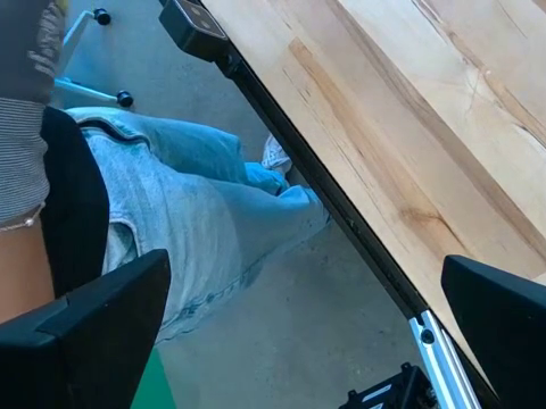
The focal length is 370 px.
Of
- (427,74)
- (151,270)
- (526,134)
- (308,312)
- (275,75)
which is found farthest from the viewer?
(308,312)

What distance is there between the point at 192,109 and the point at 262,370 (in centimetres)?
104.1

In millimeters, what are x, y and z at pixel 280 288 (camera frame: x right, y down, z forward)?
(27, 296, 1310)

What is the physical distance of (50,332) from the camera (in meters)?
0.061

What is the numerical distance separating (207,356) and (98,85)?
1322mm

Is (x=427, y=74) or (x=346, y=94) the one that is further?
(x=346, y=94)

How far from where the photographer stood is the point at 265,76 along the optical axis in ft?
1.144

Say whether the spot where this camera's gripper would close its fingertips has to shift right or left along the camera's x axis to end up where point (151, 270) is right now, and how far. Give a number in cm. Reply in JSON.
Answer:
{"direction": "left", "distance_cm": 4.3}

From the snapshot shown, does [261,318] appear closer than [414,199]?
No

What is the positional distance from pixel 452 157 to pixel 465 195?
31 mm

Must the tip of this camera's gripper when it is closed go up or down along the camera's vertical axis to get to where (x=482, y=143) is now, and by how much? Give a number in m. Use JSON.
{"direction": "up", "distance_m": 0.063}

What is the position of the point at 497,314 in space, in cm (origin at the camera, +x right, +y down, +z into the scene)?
(5.2, 2.5, 8.4)

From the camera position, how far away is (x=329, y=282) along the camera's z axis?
1.216m

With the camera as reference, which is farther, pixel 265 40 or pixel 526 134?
pixel 265 40

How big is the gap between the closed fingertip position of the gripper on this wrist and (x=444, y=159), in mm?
214

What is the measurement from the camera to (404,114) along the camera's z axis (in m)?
0.291

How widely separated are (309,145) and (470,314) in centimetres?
25.4

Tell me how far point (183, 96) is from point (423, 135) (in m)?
1.349

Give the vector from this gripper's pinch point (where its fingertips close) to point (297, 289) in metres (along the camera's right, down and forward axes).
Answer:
(0.072, 0.274, 1.168)

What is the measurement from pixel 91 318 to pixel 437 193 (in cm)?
27.0

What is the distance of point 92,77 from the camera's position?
1.761m

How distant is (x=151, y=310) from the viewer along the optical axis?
0.309 ft

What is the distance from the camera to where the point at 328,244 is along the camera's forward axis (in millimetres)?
1208

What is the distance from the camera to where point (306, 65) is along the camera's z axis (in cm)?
32.8

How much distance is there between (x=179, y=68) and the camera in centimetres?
148.8

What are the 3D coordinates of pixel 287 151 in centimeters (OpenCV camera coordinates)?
(1.3, -4.9, 34.7)

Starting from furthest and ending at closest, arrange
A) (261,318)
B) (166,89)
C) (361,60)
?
(166,89) → (261,318) → (361,60)
